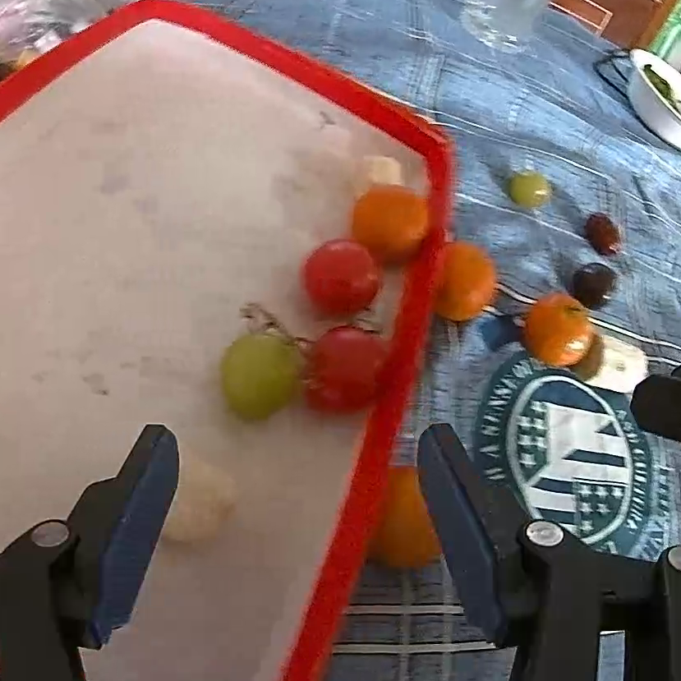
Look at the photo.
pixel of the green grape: (259, 375)
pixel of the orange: (405, 517)
